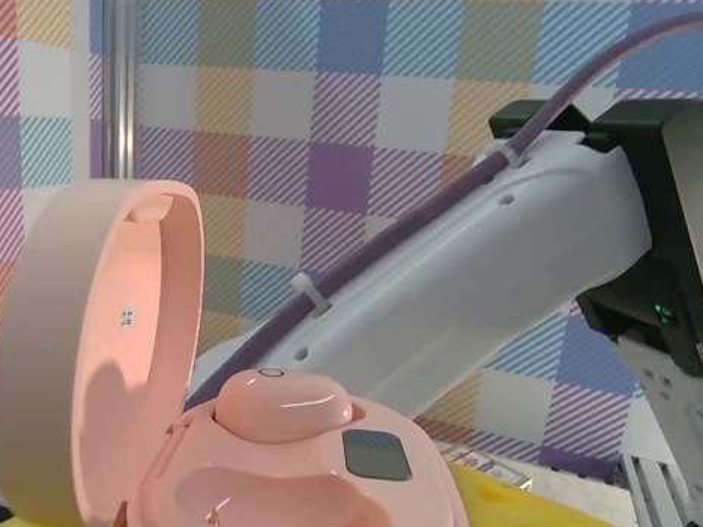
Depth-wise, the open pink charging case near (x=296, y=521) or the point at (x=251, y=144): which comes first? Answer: the open pink charging case near (x=296, y=521)
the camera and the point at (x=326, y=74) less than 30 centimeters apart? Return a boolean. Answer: false
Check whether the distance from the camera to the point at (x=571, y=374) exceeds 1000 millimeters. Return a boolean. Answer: false
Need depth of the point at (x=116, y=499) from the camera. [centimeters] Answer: 6.6 centimeters
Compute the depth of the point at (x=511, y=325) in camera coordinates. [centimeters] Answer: 21.8 centimeters
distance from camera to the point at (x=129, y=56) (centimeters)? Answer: 82.3 centimeters
